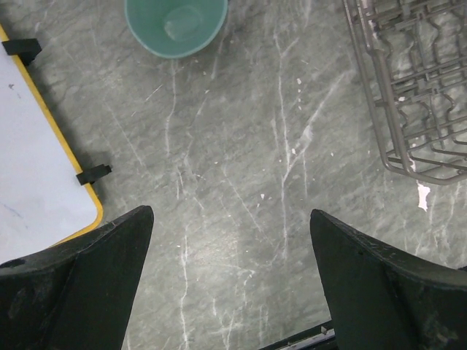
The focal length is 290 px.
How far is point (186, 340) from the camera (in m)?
0.399
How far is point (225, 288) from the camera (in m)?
0.385
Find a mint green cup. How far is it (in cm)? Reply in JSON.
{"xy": [174, 28], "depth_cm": 31.6}
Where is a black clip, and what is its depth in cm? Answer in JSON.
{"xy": [26, 49], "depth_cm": 28.6}
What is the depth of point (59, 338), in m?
0.073
